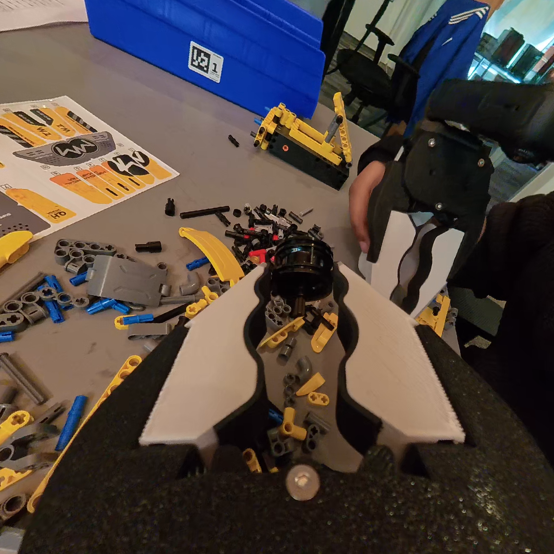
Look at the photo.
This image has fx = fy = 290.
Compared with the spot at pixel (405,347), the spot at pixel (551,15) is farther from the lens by 3935 millimeters.
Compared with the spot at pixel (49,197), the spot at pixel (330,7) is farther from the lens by 1146 millimeters.
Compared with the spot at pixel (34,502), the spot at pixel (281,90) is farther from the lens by 287 millimeters.
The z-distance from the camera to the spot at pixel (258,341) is 108 millimeters.
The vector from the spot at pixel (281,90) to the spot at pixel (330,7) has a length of 1376 millimeters.
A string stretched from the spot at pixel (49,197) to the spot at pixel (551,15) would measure 6614 millimeters.
